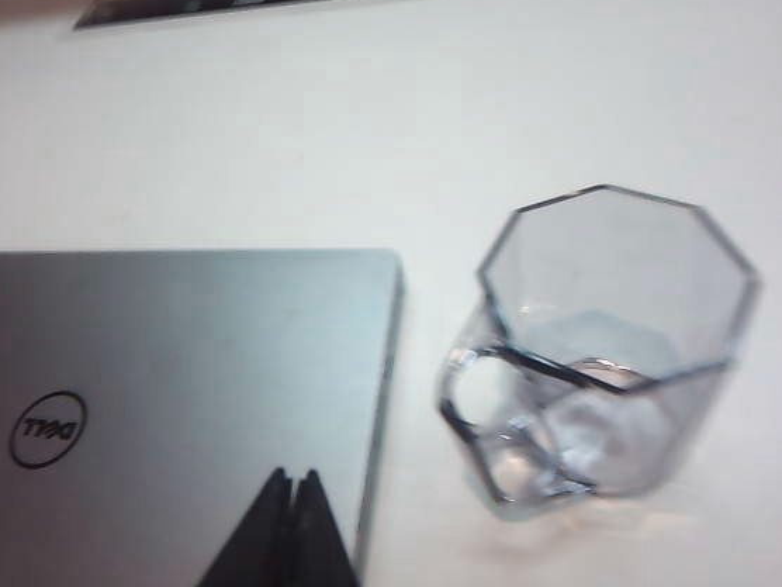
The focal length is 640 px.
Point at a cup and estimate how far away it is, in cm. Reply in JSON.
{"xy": [606, 327], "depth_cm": 30.3}
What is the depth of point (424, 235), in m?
0.369
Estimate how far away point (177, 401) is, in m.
0.307
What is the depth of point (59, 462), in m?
0.300
